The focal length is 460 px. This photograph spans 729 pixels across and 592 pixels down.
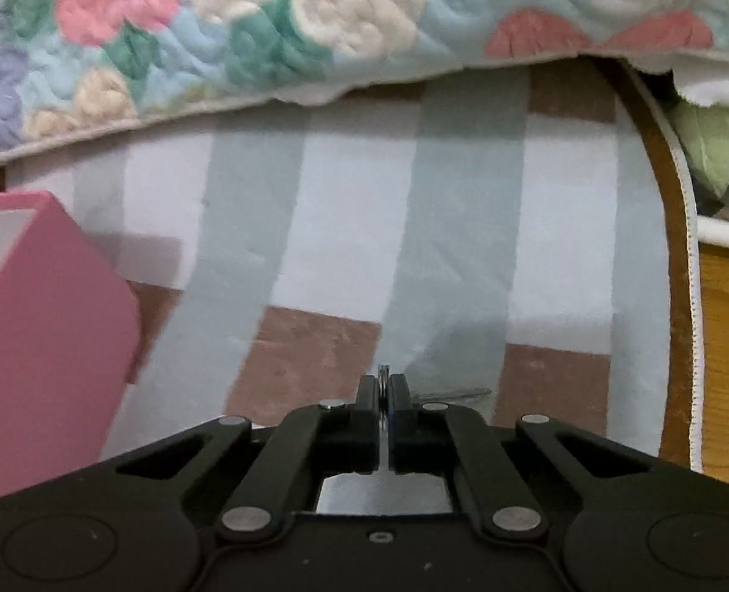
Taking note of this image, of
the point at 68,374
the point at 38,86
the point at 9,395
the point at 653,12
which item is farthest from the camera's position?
the point at 38,86

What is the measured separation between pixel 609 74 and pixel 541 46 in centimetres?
11.9

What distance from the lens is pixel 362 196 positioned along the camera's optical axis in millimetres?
260

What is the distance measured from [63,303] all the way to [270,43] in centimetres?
15.9

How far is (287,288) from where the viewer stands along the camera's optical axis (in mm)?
257

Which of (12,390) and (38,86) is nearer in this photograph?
(12,390)

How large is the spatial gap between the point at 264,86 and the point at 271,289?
0.112 m

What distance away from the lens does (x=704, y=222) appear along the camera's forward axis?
0.208 meters

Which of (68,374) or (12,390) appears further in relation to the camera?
(68,374)

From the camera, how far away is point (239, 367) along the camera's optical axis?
23.5 cm

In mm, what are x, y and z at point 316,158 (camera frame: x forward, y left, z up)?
(268, 29, 83)

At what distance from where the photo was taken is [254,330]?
0.810 feet

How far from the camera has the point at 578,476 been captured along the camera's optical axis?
65 millimetres

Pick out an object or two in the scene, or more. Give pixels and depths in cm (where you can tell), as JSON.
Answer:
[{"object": "pink box", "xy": [48, 323], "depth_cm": 18.2}, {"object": "keys", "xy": [384, 372]}, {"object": "checked rug", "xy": [324, 250], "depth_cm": 26.1}]

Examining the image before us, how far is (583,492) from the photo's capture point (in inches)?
2.36

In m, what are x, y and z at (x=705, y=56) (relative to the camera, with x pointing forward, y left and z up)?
(0.137, -0.147, 0.103)

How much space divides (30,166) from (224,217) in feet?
0.662

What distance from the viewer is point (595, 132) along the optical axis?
0.749 feet
